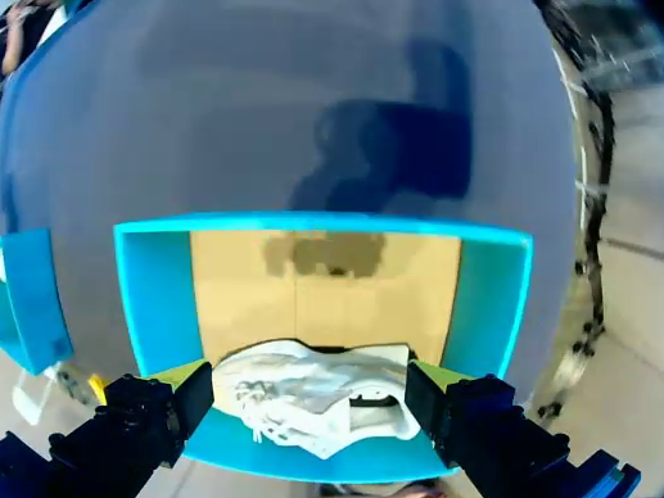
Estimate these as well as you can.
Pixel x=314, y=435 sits 24.8 cm from the camera.
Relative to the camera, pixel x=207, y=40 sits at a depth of 28.8 cm.
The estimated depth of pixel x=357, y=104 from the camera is 30.4 cm.
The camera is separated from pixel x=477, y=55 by 28.3 cm.
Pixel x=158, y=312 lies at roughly 25.4 cm from the camera.
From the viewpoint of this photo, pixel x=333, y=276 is 33.4 cm away.
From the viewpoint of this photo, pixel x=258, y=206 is 32.7 cm away.
